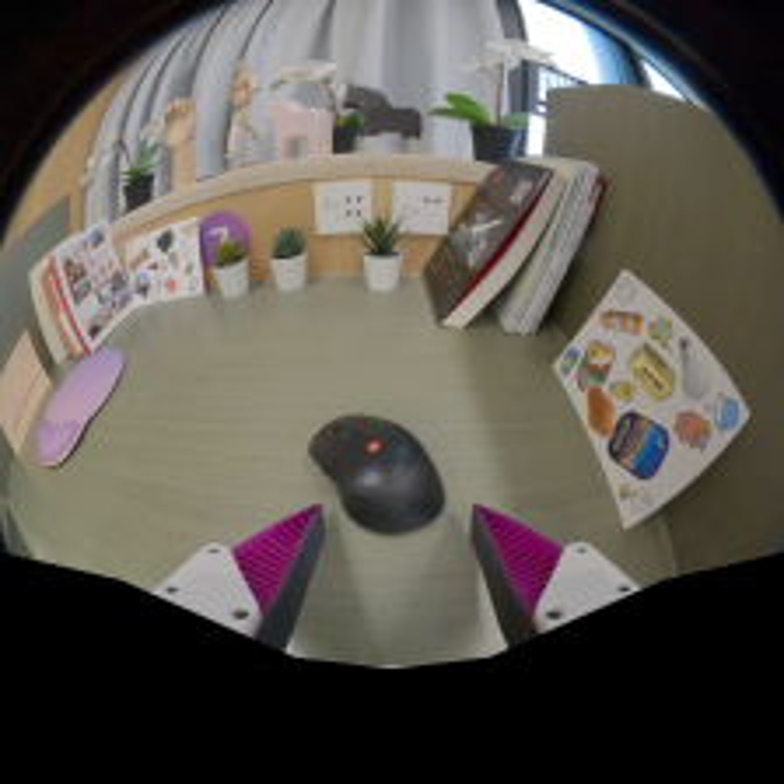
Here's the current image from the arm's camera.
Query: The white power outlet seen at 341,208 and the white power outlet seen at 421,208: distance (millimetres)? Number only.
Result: 125
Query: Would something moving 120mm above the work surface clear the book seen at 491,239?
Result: no
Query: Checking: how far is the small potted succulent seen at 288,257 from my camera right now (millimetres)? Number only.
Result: 423
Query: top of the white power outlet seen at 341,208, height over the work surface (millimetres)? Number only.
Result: 156
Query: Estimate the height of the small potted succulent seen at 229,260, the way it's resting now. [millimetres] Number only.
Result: 86
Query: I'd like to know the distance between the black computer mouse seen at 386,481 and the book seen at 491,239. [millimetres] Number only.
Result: 293
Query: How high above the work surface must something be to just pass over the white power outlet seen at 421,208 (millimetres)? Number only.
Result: 159
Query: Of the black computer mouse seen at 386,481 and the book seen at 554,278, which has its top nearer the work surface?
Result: black computer mouse
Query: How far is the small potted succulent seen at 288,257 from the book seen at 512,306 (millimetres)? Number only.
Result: 334
